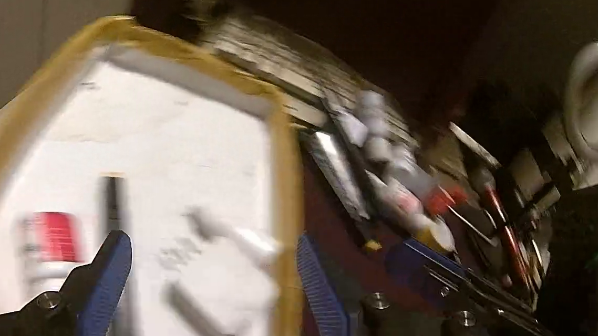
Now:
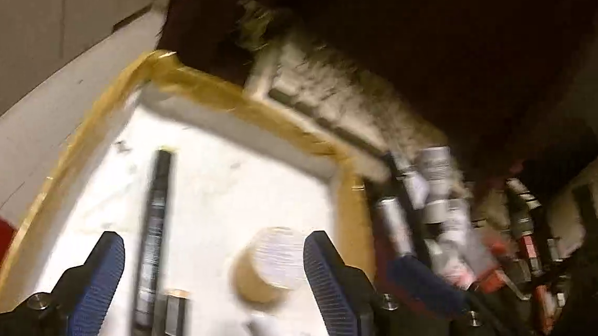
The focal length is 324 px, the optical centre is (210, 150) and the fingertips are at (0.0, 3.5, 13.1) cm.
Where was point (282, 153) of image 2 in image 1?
[222, 93]
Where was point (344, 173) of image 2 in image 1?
[279, 110]
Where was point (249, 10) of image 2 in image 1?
out of view
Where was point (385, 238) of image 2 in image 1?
[326, 167]
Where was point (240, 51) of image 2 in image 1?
[188, 22]
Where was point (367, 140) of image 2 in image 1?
[304, 91]
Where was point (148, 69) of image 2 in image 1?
[107, 28]
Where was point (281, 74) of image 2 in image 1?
[226, 40]
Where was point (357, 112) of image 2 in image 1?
[295, 69]
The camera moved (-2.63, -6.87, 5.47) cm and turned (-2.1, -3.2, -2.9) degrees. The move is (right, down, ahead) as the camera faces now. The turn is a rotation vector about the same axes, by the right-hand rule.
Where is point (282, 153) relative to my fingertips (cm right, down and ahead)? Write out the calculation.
Same point in image 1: (222, 93)
Lens distortion: small
Without the rotation = (222, 93) rotated by (2.1, 3.2, 2.9) degrees = (244, 82)
Disparity in y = 82 − 153 = -71 px
Pixels from centre = 82 − 150 = -68 px
Depth = (focal length × move down − pixels from centre × move ahead) ÷ disparity = (324 × (-6.87) − (-68) × 5.47) ÷ (-71) = (-2225.88 − (-371.96)) ÷ (-71) = -1853.92 ÷ (-71) = 26.1 cm
Right of the camera ≈ 6.0 cm
Down from the camera ≈ 0.2 cm
Offset = (right, down, depth) − fingertips = (6.0, 0.2, 26.1) − (0.0, 3.5, 13.1) = (6.0, -3.3, 13.0) cm
Is that point where the fingertips would close? no
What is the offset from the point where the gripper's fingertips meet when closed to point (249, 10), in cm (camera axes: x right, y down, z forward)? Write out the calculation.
Same point in image 1: out of view, so can't triangulate
Estimated depth ≈ 32.2 cm
Right of the camera ≈ 4.3 cm
Down from the camera ≈ -14.9 cm
Offset = (right, down, depth) − fingertips = (4.3, -14.9, 32.2) − (0.0, 3.5, 13.1) = (4.3, -18.4, 19.1) cm
Is that point where the fingertips would close? no
